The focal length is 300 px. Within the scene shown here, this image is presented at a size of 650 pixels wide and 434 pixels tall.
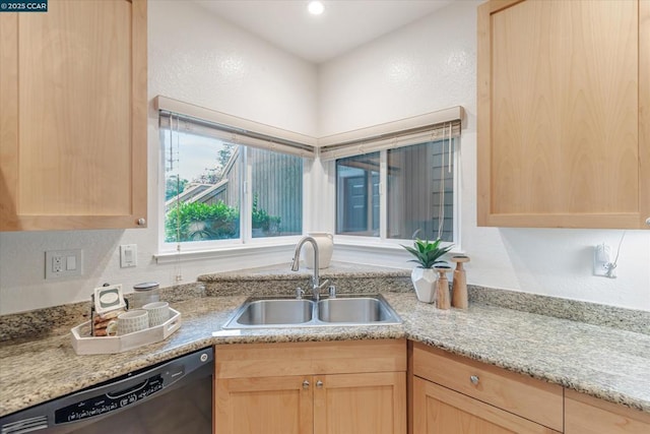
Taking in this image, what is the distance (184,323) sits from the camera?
1.36m

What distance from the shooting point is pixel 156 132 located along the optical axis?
164cm

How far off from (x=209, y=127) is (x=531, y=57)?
5.53ft

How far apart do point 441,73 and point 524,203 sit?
103cm

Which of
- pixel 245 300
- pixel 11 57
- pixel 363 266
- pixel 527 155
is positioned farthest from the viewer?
pixel 363 266

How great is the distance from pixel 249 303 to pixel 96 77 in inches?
50.3

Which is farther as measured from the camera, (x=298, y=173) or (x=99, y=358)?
(x=298, y=173)

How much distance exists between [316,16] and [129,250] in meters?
1.77

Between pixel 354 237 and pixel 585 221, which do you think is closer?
pixel 585 221

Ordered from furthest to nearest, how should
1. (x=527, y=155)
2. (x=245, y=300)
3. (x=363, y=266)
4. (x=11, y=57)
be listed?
1. (x=363, y=266)
2. (x=245, y=300)
3. (x=527, y=155)
4. (x=11, y=57)

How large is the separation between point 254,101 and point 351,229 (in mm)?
1219

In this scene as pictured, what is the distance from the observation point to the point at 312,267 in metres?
2.13

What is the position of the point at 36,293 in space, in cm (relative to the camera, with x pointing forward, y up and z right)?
(126, -32, -122)

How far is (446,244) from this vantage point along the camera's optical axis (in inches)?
74.3

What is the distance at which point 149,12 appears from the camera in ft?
5.31

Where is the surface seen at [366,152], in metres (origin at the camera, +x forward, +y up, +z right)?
(2.25, 0.48, 0.31)

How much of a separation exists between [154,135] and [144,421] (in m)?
1.33

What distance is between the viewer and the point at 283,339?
4.12 feet

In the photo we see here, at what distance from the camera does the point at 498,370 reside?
1067 millimetres

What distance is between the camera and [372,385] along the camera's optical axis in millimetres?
1297

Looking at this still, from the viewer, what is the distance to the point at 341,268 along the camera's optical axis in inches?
83.2

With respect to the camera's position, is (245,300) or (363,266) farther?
(363,266)

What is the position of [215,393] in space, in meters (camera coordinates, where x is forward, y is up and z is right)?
(1.24, -0.73, -0.45)
